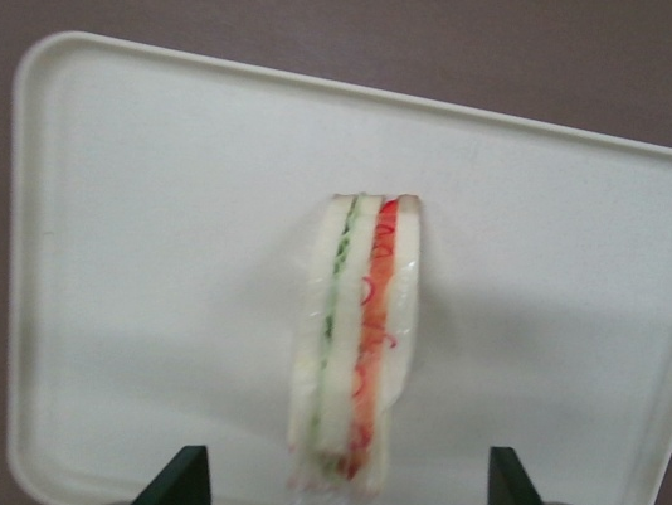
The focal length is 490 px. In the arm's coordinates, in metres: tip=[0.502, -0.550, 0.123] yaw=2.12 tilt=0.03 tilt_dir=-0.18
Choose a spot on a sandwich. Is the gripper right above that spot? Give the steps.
Sandwich: pixel (356, 341)
Spot straight below the gripper: (364, 394)
Offset right in the image ≈ -0.002 m
Offset up in the image ≈ 0.024 m
Image right, in the arm's axes = (cos(yaw), sin(yaw)) = (cos(2.12), sin(2.12)) = (-0.522, 0.853)
Image up, in the arm's axes = (-sin(yaw), cos(yaw)) = (-0.853, -0.522)
Move = offset right × image right + offset up × image up = -0.002 × (-0.522, 0.853) + 0.024 × (-0.853, -0.522) = (-0.019, -0.014) m
Goal = tip + move = (0.502, -0.550) + (-0.019, -0.014) = (0.483, -0.564) m
Distance to move = √((-0.019)² + (-0.014)²) = 0.024 m
Lined up (within 0.02 m)? 0.024 ≥ 0.02, so no
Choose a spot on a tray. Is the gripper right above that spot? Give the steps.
Tray: pixel (136, 242)
Spot straight below the gripper: (364, 394)
Offset right in the image ≈ -0.128 m
Offset up in the image ≈ 0.063 m
Image right, in the arm's axes = (cos(yaw), sin(yaw)) = (cos(2.12), sin(2.12)) = (-0.522, 0.853)
Image up, in the arm's axes = (-sin(yaw), cos(yaw)) = (-0.853, -0.522)
Move = offset right × image right + offset up × image up = -0.128 × (-0.522, 0.853) + 0.063 × (-0.853, -0.522) = (0.013, -0.142) m
Goal = tip + move = (0.502, -0.550) + (0.013, -0.142) = (0.515, -0.692) m
Distance to move = √(0.013² + (-0.142)²) = 0.143 m
Lined up (within 0.02 m)? 0.143 ≥ 0.02, so no
